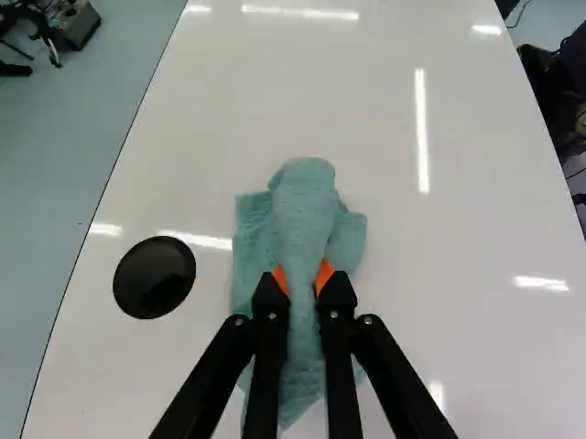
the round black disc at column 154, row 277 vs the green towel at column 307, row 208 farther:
The round black disc.
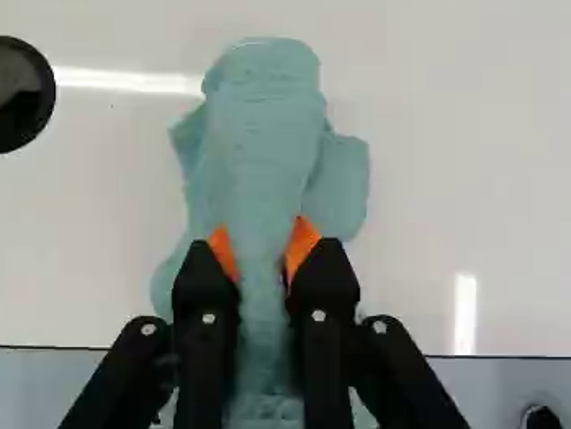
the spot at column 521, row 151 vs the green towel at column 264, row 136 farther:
The spot at column 521, row 151.
